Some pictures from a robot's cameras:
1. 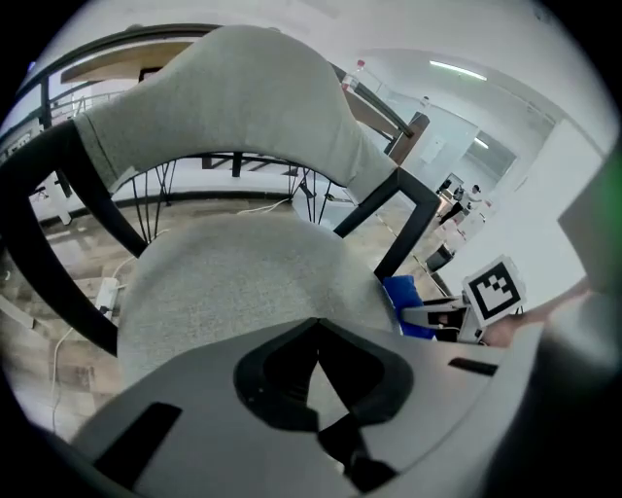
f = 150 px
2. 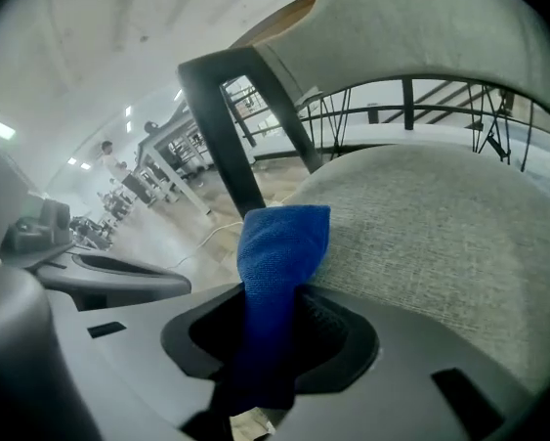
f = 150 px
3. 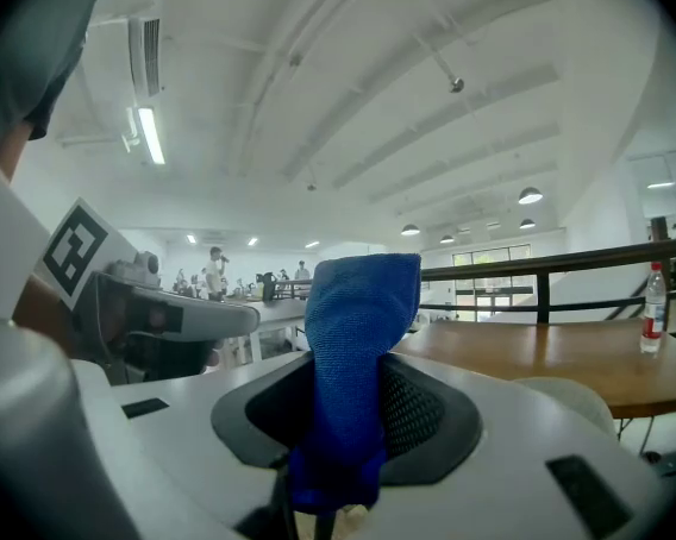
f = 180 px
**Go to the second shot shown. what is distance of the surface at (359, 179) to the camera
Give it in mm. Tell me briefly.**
156 millimetres or so.

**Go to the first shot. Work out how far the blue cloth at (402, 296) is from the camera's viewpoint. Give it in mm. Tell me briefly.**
That's 231 millimetres.

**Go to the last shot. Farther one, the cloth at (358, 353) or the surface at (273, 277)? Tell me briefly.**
The farther one is the surface at (273, 277).

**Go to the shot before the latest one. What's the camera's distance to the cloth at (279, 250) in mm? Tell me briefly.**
96 millimetres, roughly.

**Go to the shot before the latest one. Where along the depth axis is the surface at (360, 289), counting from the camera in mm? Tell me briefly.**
I'd estimate 87 millimetres.

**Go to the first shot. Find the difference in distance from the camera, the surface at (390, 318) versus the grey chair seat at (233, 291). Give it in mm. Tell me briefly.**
Close to 56 millimetres.

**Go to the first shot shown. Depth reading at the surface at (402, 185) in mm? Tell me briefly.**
237 millimetres.

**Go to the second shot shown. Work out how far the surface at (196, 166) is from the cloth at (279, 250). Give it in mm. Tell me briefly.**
Straight line: 2656 millimetres.

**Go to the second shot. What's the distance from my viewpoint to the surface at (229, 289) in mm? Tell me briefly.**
It's 86 millimetres away.

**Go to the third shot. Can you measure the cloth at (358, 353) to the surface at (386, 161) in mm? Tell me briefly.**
Estimated: 4346 millimetres.

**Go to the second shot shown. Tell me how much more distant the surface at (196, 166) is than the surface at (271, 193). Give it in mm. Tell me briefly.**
About 1228 millimetres.

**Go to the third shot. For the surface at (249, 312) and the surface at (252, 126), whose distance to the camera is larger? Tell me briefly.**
The surface at (252, 126), by depth.

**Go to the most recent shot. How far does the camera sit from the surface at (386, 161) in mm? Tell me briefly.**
Roughly 3526 millimetres from the viewpoint.

